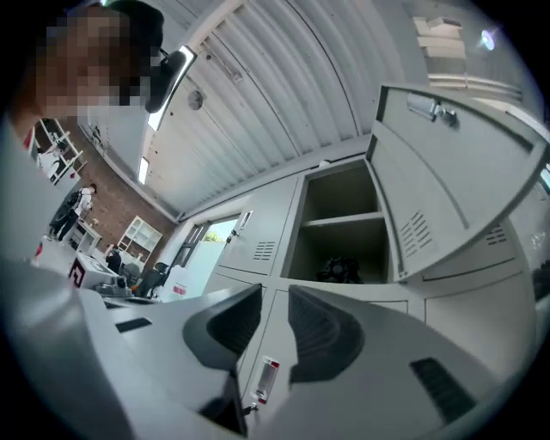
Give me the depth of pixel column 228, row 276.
39.8cm, roughly.
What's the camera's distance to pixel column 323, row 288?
23.3cm, roughly.
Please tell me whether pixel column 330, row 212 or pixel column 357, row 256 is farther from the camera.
Pixel column 330, row 212 is farther.
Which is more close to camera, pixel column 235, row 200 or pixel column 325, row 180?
Going with pixel column 325, row 180.
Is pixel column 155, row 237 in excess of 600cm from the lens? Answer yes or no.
no
